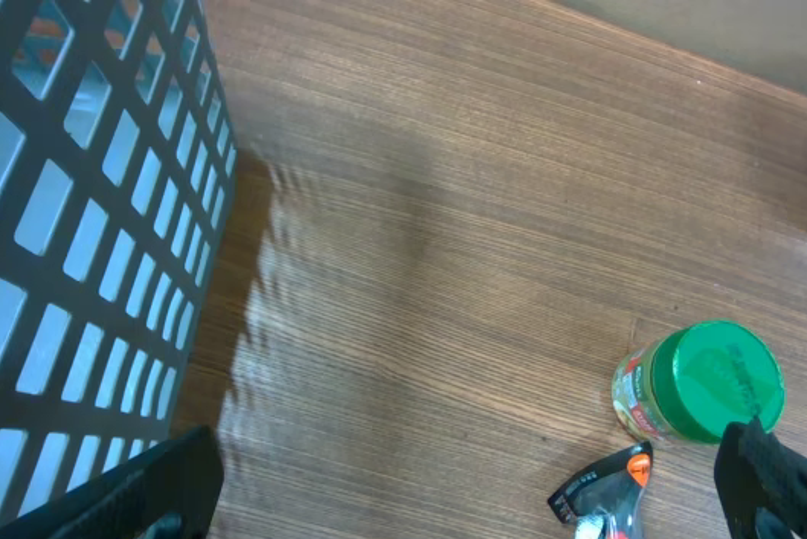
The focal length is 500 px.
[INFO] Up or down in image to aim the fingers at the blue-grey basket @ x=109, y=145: up
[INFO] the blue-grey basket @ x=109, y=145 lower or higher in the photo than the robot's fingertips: higher
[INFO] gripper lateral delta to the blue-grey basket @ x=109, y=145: 4.9 in to the left
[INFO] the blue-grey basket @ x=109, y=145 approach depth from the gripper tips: 3.9 in
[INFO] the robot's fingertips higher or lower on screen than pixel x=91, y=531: higher
